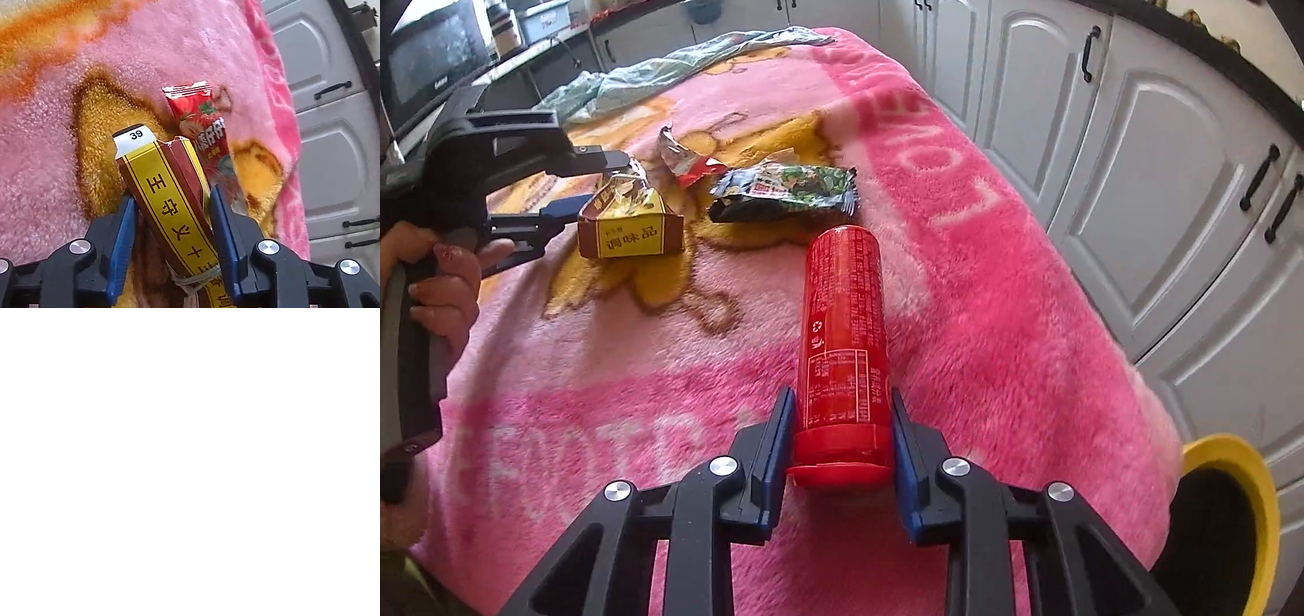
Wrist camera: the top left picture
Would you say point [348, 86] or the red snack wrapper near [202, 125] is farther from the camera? point [348, 86]
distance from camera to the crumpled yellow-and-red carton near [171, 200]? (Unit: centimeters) 11.3 cm
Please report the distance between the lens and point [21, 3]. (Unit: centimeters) 9.5 cm
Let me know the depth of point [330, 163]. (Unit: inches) 29.0 in
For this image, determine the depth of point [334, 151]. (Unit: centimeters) 72.9 cm
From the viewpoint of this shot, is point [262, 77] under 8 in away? no
